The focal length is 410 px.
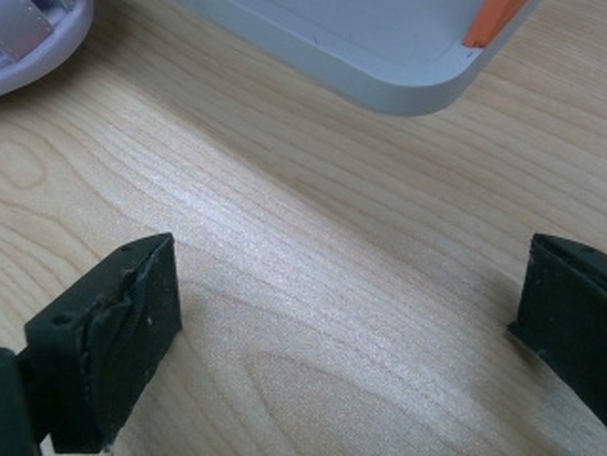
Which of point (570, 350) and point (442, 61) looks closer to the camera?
point (570, 350)

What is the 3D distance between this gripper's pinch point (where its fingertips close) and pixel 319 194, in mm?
18

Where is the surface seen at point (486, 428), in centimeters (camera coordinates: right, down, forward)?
(4.0, 4.3, 8.8)

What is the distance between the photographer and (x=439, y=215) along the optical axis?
0.370 feet

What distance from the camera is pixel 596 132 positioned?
4.92 inches

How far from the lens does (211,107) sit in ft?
0.439

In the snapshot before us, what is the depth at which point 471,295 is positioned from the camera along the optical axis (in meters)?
0.102

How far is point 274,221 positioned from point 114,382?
59 mm

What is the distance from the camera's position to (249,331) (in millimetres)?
99

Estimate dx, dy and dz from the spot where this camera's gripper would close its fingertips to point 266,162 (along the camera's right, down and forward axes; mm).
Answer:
(-23, -26, 10)

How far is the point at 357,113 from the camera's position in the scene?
13.1cm

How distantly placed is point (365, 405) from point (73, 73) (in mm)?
141

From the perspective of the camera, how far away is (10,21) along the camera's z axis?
0.370 feet

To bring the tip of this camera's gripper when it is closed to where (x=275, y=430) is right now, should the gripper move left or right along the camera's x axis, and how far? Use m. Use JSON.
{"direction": "left", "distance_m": 0.018}

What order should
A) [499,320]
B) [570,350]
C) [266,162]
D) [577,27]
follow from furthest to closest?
[577,27], [266,162], [499,320], [570,350]

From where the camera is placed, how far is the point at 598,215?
111 mm

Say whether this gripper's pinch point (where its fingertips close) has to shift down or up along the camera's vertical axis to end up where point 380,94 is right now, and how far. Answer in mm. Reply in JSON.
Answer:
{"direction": "up", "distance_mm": 48}

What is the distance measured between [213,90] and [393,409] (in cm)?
11.0

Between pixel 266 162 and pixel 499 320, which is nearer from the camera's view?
pixel 499 320

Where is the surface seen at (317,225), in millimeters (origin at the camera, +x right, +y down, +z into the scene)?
(4, -1, 112)

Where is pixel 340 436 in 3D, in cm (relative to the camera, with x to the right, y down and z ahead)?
(0.8, 4.5, 8.8)

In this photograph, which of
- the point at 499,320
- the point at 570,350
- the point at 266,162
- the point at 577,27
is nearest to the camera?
the point at 570,350

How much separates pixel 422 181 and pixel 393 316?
0.041 metres

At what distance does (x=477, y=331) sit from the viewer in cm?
9.7

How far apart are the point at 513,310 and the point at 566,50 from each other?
4.04 inches

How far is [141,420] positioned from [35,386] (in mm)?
39
